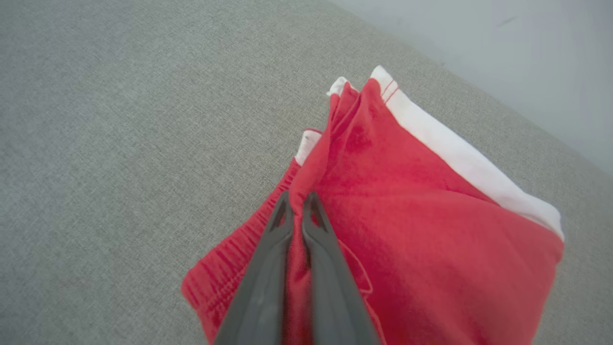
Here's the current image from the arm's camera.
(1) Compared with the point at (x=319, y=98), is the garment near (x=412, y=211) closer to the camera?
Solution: yes
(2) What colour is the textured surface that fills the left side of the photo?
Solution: Grey
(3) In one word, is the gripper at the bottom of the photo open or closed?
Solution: Closed
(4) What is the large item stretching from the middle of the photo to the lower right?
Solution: It is a piece of red fabric with white trim, possibly a garment.
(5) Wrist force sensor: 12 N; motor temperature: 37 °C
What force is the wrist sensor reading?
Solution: The wrist force sensor reads 12 N.
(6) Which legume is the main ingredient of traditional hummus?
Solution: Chickpeas
